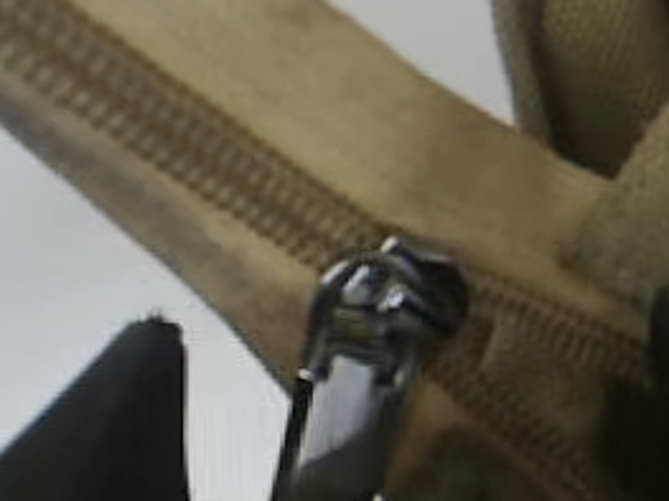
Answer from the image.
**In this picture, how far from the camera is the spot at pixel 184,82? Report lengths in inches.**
It's about 4.2 in away.

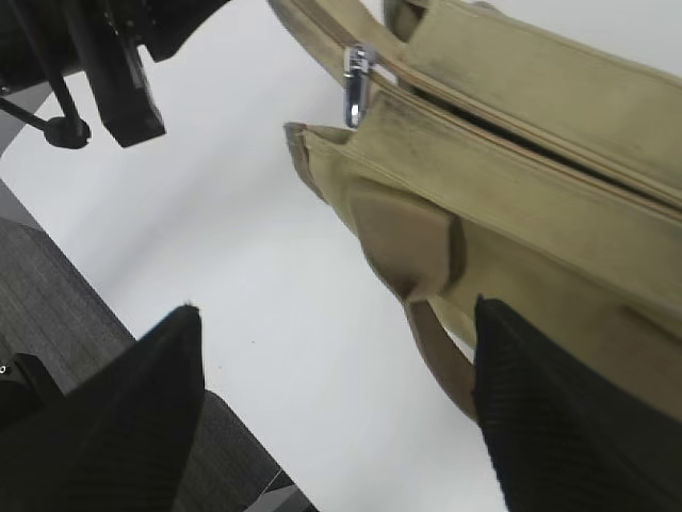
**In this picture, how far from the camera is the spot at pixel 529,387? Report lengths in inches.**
It's about 3.5 in away.

